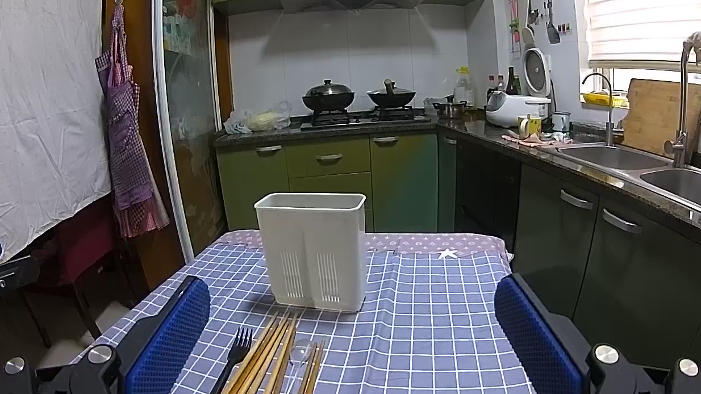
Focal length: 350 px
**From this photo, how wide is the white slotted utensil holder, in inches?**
About 5.7 in.

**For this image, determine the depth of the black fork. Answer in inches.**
About 14.4 in.

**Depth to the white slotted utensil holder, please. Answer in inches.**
About 17.9 in.

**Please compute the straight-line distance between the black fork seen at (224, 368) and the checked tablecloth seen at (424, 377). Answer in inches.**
About 9.3 in.

